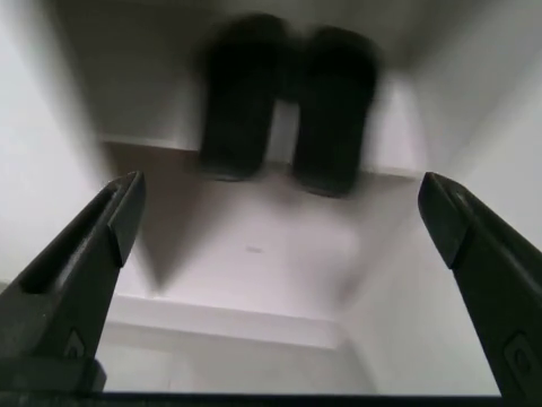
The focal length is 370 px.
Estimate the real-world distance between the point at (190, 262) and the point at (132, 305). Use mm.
Around 79 mm.

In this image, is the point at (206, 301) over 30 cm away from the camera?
yes

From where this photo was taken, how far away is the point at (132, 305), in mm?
Maybe 411 mm.

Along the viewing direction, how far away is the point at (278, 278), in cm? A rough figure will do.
About 45 cm.

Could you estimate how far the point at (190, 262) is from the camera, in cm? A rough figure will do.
Its depth is about 44 cm.

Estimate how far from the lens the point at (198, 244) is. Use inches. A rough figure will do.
Depth: 18 in.

